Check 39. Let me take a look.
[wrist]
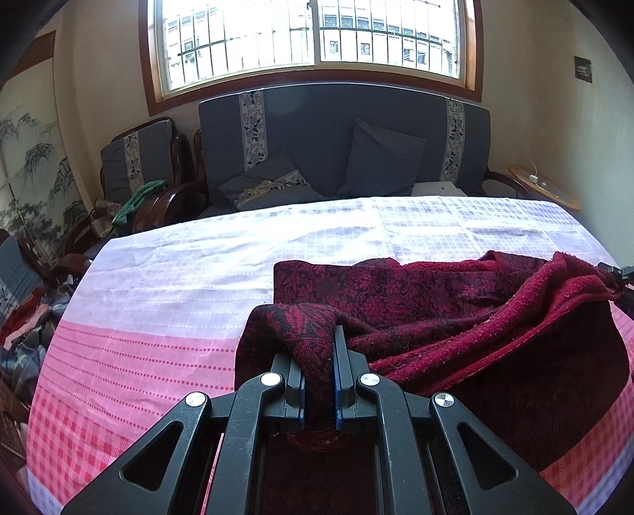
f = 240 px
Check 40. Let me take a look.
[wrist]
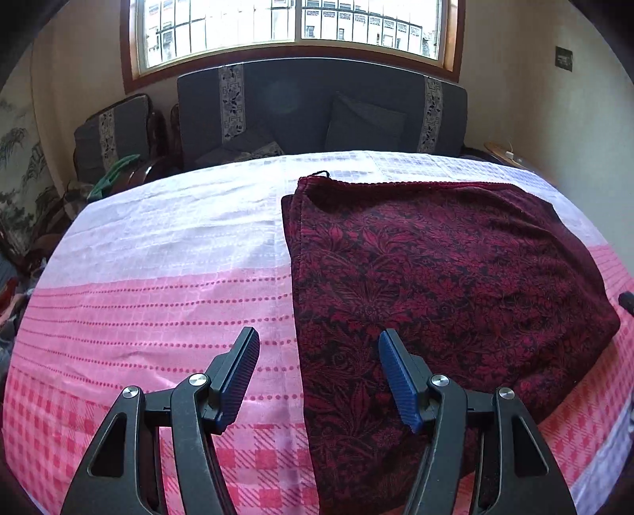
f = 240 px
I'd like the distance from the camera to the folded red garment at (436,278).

~161 mm

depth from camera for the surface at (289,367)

~156 mm

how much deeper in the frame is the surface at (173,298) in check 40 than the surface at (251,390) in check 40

~50 mm

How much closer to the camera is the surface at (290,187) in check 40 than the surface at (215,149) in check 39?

720 mm

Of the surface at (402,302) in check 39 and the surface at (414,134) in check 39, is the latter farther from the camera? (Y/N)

Y

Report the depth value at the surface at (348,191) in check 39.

~1110 mm

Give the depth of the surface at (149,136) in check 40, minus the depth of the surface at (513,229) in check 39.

518 mm

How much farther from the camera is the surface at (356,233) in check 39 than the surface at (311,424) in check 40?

258 mm

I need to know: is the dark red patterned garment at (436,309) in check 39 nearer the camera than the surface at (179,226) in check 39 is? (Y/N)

Y

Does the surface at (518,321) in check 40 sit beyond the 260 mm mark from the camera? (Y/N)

N

